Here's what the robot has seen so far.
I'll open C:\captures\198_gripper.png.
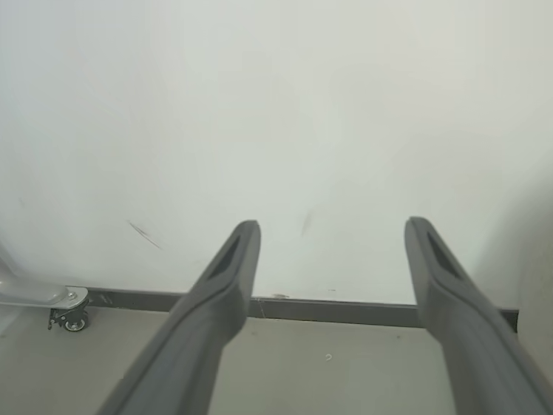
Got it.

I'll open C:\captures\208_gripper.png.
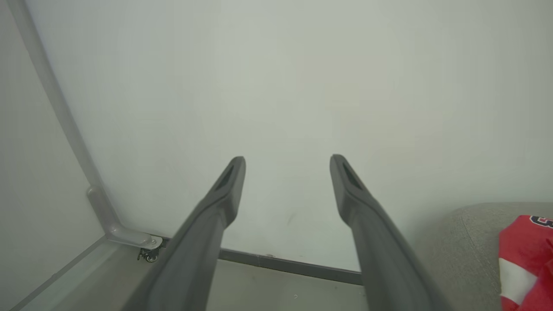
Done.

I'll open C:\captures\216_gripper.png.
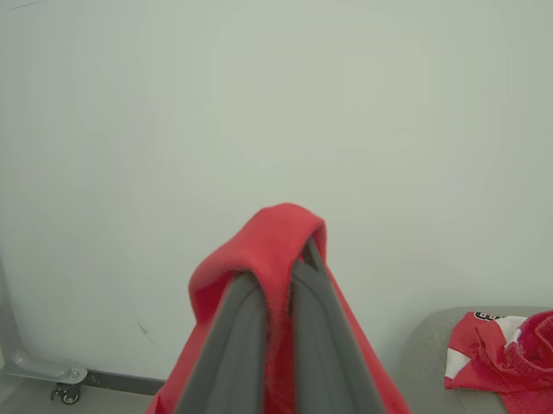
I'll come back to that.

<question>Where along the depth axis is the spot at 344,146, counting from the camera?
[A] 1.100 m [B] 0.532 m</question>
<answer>[B] 0.532 m</answer>
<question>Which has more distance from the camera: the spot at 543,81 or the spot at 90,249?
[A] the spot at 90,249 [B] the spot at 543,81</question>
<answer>[A] the spot at 90,249</answer>
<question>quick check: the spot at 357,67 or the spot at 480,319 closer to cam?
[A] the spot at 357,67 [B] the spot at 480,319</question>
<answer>[B] the spot at 480,319</answer>
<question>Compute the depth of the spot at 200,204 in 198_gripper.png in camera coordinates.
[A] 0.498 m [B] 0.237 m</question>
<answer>[A] 0.498 m</answer>
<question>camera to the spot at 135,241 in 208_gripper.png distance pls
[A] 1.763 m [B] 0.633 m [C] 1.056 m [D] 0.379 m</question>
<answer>[B] 0.633 m</answer>
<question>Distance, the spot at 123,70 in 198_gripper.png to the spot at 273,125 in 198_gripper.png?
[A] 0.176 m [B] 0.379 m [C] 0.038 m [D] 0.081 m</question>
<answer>[A] 0.176 m</answer>
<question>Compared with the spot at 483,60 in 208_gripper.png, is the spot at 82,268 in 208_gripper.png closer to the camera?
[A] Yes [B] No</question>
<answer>[B] No</answer>
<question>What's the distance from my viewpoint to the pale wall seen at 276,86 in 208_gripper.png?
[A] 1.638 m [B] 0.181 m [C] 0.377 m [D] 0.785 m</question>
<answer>[C] 0.377 m</answer>
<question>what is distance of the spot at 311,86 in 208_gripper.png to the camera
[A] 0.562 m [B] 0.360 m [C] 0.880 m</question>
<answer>[B] 0.360 m</answer>
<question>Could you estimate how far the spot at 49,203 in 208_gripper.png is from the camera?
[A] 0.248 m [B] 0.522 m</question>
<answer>[B] 0.522 m</answer>
